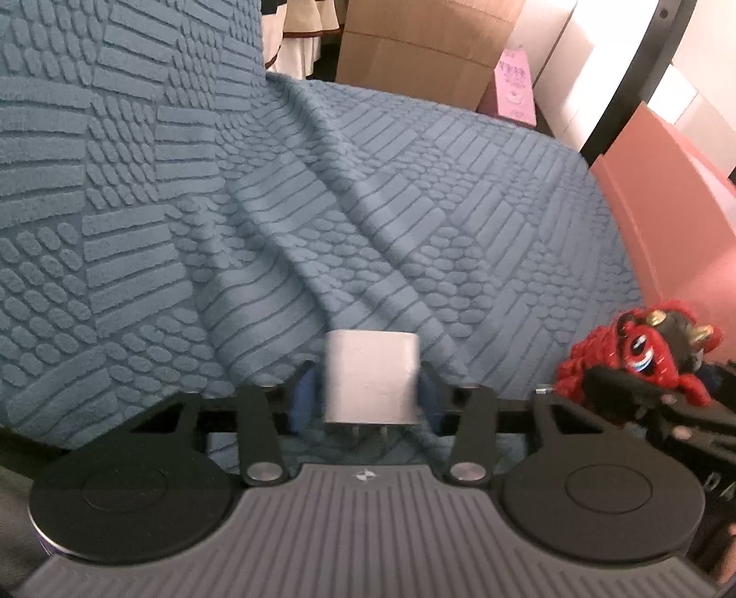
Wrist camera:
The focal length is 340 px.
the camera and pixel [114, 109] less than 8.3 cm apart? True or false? False.
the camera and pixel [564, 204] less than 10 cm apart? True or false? False.
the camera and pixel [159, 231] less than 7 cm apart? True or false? False.
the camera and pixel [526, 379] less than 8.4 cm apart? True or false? False.
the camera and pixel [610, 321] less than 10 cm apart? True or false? False.
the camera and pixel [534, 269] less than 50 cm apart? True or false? True.
